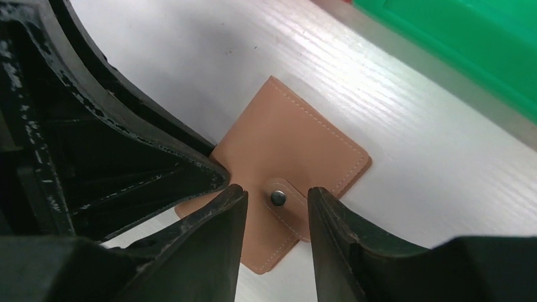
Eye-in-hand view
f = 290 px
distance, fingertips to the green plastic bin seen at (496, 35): 0.118m.
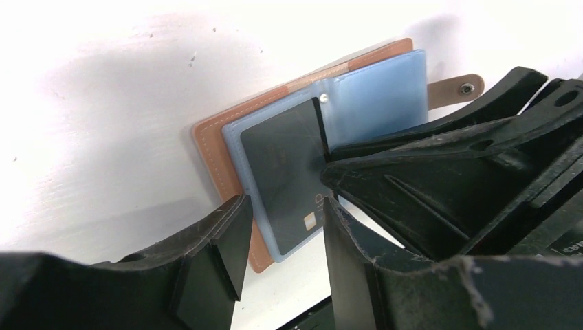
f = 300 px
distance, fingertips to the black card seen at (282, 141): 0.036m.
